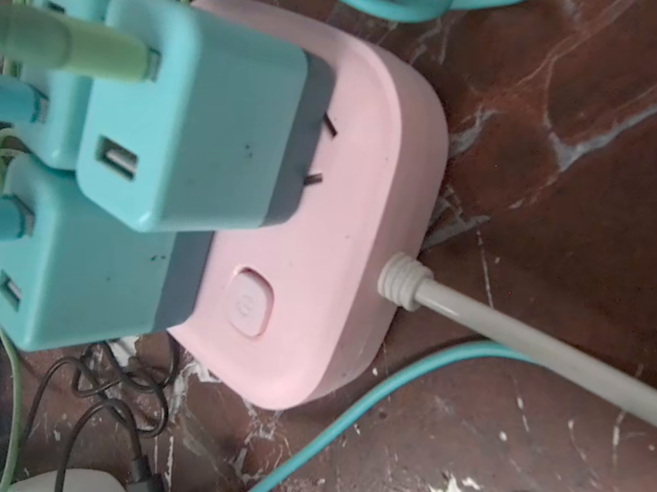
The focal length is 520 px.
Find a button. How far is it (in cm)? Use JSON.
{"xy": [250, 294], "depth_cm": 14.2}
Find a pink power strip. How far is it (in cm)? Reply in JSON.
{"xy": [286, 325], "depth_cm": 13.7}
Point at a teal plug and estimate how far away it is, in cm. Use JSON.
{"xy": [90, 281], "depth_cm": 12.5}
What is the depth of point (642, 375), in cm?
11.7
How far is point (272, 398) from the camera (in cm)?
14.0
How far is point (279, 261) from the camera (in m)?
0.14
